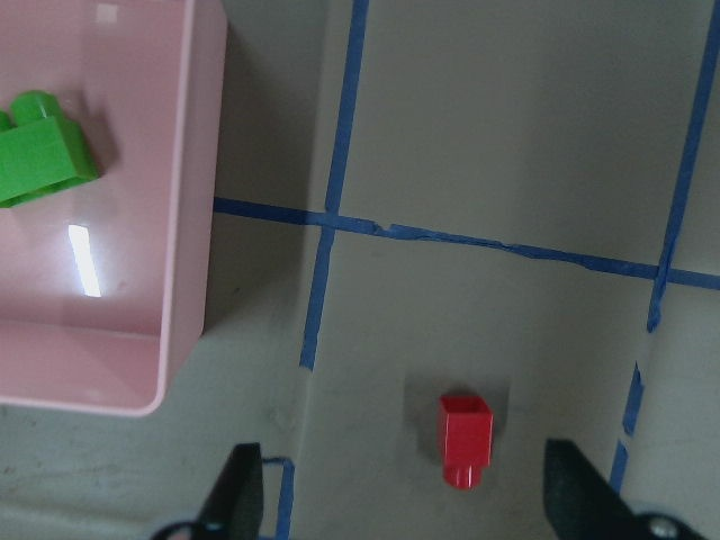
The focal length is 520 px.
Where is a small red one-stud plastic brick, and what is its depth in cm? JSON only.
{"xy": [466, 415], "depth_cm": 34.2}
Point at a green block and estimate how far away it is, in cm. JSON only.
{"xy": [46, 158], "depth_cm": 30.9}
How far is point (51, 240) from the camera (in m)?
0.345
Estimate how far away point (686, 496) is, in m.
0.388
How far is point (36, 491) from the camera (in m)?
0.375
